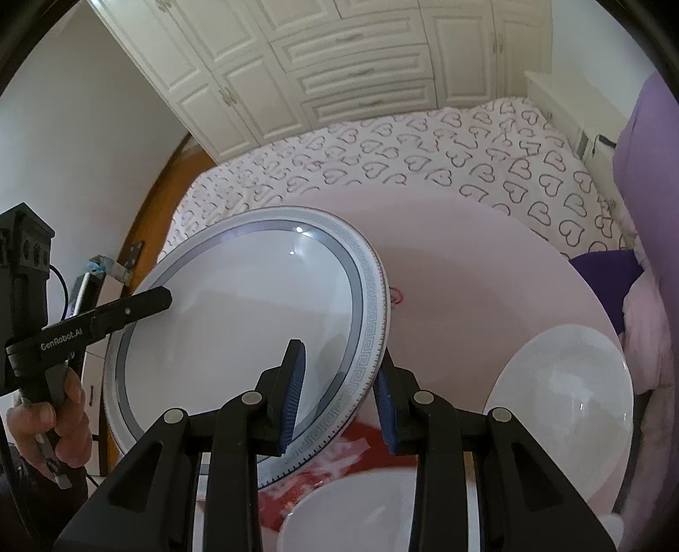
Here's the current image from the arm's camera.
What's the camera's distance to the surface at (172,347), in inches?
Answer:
Estimated at 6.4 inches.
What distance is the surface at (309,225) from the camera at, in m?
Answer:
I'd say 0.153 meters.
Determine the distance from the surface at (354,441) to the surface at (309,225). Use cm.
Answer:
roughly 15.3 centimeters
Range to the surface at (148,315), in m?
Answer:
About 0.156 meters.
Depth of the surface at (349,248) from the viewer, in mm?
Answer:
That's 138 millimeters.
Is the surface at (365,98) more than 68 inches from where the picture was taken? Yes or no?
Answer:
No
